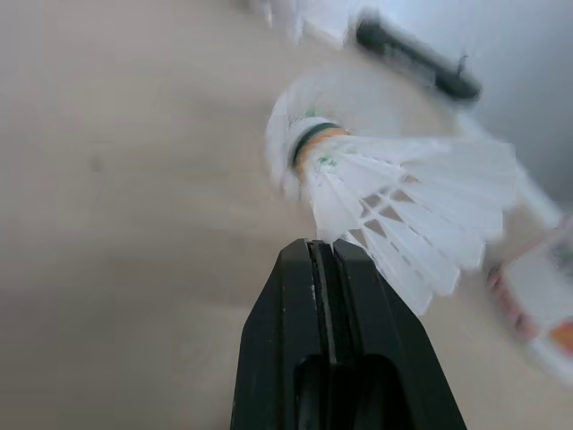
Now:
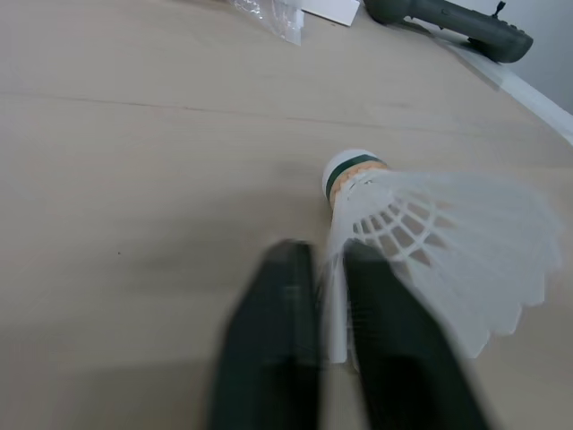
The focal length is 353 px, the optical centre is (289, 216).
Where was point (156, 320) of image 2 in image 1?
[179, 127]
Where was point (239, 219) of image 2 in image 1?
[233, 107]
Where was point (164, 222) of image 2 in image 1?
[188, 93]
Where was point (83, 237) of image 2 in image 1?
[142, 84]
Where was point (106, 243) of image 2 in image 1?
[154, 90]
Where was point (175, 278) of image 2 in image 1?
[192, 116]
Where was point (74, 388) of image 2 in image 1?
[136, 135]
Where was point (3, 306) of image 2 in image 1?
[100, 96]
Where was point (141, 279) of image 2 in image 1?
[173, 110]
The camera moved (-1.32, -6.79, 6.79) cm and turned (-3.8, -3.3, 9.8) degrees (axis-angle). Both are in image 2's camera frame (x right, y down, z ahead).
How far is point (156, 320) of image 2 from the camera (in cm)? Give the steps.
Same point in image 1: (179, 127)
Lens distortion: small
Corrected for the turn = (179, 127) rotated by (3.8, 3.3, -9.8) degrees = (184, 122)
Disparity in y = 122 − 320 = -198 px
Pixels from centre = 122 − 216 = -94 px
Depth = (focal length × move down − pixels from centre × move ahead) ÷ disparity = (353 × (-6.79) − (-94) × 6.79) ÷ (-198) = (-2396.87 − (-638.26)) ÷ (-198) = -1758.61 ÷ (-198) = 8.9 cm
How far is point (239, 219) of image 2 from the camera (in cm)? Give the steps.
Same point in image 1: (233, 107)
Lens distortion: small
Corrected for the turn = (233, 107) rotated by (3.8, 3.3, -9.8) degrees = (233, 92)
Disparity in y = 92 − 219 = -127 px
Pixels from centre = 92 − 216 = -124 px
Depth = (focal length × move down − pixels from centre × move ahead) ÷ disparity = (353 × (-6.79) − (-124) × 6.79) ÷ (-127) = (-2396.87 − (-841.96)) ÷ (-127) = -1554.91 ÷ (-127) = 12.2 cm
